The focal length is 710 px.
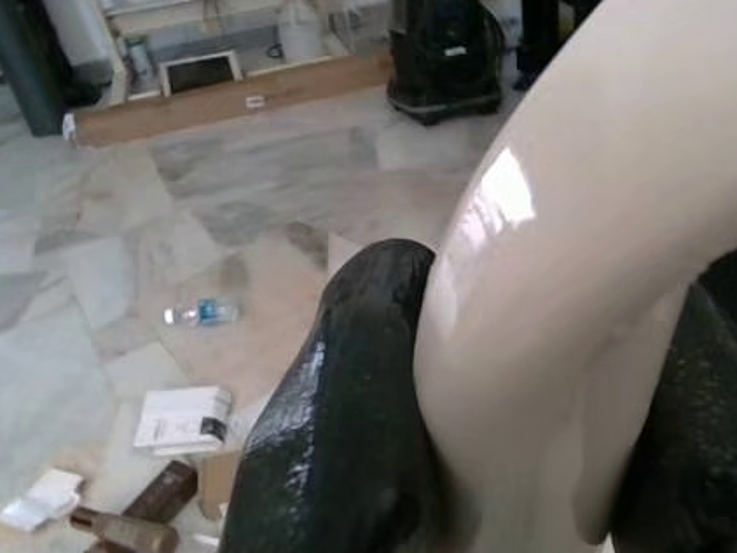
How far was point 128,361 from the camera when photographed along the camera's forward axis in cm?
130.8

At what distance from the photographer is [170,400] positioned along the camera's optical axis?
116.4 centimetres

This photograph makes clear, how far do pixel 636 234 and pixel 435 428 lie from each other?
3.4cm

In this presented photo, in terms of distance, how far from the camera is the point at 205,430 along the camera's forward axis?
1.101m

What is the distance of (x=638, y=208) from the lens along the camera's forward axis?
0.258ft

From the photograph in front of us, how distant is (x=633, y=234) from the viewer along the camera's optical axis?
0.262 ft

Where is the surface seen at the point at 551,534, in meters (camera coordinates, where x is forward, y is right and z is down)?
(0.074, 0.020, 0.028)

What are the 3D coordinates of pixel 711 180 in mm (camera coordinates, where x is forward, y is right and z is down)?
(73, 37, -10)

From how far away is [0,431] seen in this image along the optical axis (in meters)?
1.209

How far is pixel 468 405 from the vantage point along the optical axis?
6.4cm

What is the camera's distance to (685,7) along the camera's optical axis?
0.241 feet

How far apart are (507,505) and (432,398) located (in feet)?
0.048

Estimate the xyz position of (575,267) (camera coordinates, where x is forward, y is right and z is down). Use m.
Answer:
(0.082, 0.024, -0.001)

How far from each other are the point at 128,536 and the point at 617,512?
3.176 ft

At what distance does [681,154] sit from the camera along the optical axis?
7.4 centimetres
